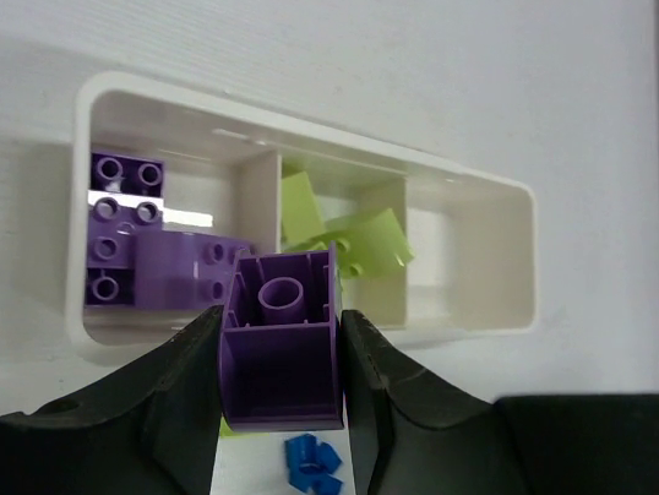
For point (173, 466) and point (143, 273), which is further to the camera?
point (143, 273)

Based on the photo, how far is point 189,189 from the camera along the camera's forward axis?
0.235 m

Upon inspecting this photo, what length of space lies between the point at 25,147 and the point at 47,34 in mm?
51

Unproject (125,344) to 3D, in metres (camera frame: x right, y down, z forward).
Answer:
(-0.068, 0.033, 0.156)

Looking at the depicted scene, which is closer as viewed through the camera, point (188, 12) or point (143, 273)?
point (143, 273)

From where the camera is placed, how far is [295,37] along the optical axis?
28.7 centimetres

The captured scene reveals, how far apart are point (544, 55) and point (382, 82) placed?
235 millimetres

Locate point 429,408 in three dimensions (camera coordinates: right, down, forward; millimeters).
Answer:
(15, 25, 73)

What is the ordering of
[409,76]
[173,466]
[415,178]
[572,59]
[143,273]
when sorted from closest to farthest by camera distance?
[173,466]
[143,273]
[415,178]
[409,76]
[572,59]

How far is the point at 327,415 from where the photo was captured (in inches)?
5.21

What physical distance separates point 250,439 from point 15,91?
19.6 cm

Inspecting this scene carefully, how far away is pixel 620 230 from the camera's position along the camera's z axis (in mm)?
560

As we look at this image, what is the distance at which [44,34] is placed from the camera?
203 millimetres

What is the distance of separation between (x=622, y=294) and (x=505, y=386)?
254mm

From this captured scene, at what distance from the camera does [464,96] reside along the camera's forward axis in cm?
38.9

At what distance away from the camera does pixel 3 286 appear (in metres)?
0.186

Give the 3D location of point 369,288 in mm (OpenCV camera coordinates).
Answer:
(24, 25, 293)

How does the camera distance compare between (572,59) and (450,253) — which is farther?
(572,59)

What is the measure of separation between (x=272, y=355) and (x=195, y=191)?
129 millimetres

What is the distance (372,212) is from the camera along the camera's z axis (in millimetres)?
255

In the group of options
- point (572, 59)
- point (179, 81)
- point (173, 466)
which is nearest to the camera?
point (173, 466)

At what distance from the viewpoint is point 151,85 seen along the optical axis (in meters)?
0.169

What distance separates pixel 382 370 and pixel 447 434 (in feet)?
0.168
